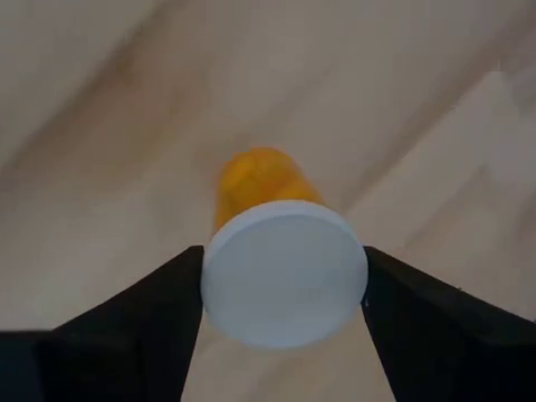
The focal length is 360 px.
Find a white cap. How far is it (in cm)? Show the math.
Location: (284, 279)
Opposite edges: (202, 274), (366, 274)
Span in the image = 366 - 202 = 164 px
Real span ≈ 4.2 cm
Depth = focal length × real span / span in the image = 360 × 4.2 / 164 = 9.2 cm
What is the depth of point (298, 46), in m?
0.172
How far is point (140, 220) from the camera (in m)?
0.177
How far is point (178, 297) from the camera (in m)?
0.078
